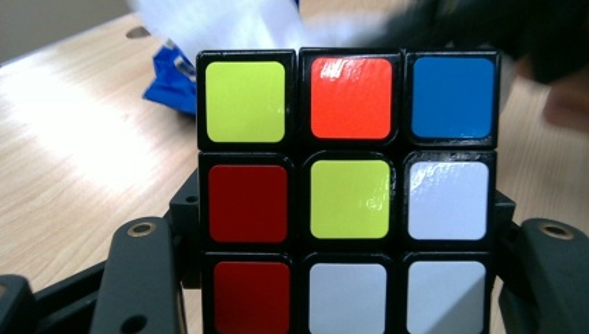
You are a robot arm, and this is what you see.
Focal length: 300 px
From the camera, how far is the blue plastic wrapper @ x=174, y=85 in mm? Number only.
235

